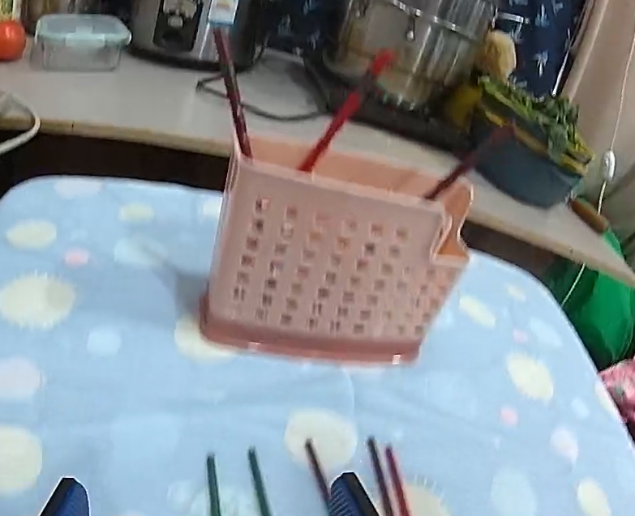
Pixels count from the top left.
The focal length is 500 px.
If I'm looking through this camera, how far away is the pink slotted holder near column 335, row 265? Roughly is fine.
roughly 337 mm
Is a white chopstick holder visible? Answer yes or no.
no
